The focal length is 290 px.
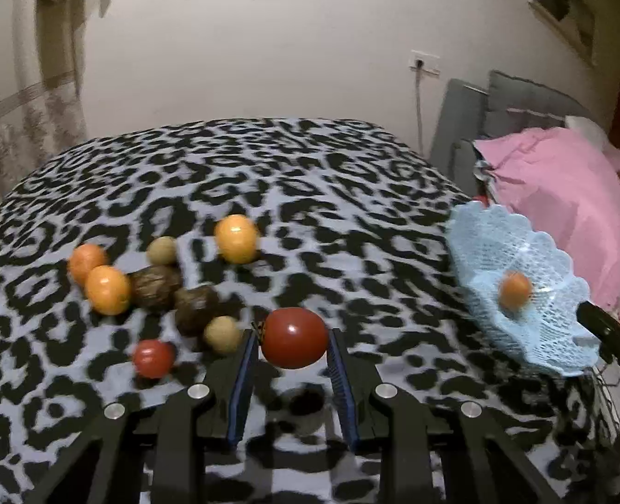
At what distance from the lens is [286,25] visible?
86.4 cm

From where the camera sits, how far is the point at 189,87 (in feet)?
3.078

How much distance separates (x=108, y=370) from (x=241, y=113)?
1.148 m

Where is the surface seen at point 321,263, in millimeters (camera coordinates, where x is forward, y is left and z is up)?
(256, -10, -10)

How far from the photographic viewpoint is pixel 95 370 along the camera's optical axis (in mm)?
149

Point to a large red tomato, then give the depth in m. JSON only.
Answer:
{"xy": [294, 338], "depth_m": 0.108}

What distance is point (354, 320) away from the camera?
21.7 centimetres

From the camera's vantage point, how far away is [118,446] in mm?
46

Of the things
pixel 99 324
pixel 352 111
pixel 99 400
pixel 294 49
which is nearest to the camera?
pixel 99 400

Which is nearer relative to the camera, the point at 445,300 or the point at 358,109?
the point at 445,300

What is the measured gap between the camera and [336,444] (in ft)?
0.481

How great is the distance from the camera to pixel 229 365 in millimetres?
91

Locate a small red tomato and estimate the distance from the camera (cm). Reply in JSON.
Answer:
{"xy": [153, 357], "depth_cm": 15.1}

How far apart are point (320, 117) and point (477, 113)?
2.683ft

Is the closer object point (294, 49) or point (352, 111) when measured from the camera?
point (294, 49)

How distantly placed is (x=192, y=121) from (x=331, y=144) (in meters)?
0.866

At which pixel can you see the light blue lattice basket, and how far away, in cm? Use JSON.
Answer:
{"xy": [480, 241], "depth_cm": 28.9}

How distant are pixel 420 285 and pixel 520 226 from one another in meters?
0.176

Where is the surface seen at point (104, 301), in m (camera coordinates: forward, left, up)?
(0.171, 0.154, -0.036)

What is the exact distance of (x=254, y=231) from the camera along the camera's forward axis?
23.7 centimetres

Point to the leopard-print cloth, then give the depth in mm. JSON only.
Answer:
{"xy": [249, 176], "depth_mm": 341}
